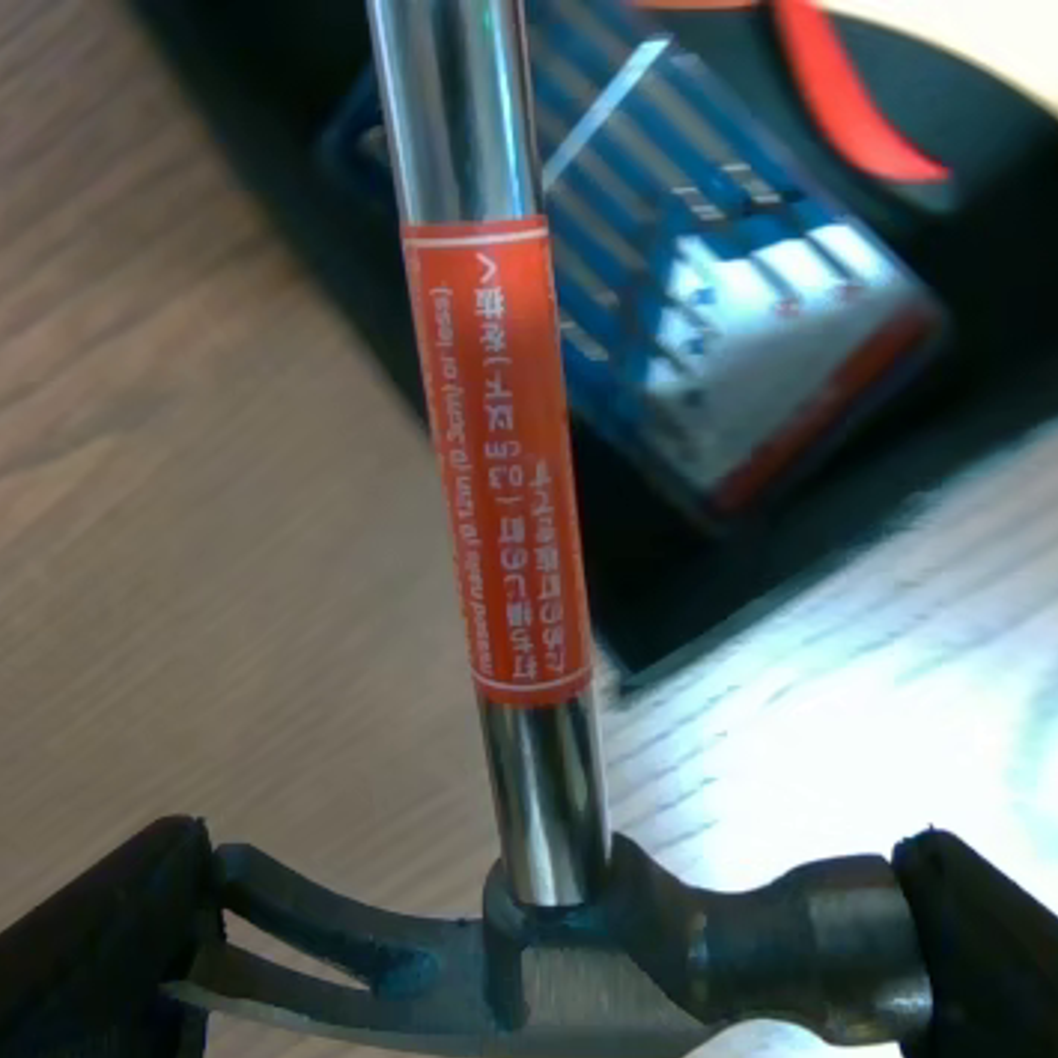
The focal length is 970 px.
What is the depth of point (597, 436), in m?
0.231
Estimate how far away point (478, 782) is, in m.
0.256
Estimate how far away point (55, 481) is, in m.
0.254
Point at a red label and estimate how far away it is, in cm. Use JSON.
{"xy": [478, 263], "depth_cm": 6.8}
